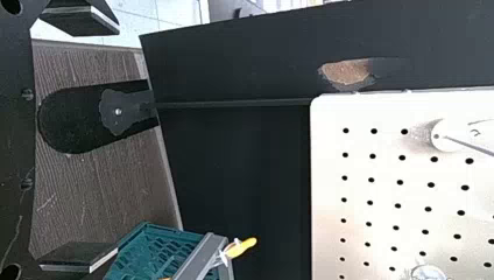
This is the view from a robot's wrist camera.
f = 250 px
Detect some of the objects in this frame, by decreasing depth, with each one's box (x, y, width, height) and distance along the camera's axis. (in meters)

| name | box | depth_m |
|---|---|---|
| teal plastic basket | [105, 223, 114, 57] | 0.363 |
| white pegboard | [311, 88, 183, 192] | 0.288 |

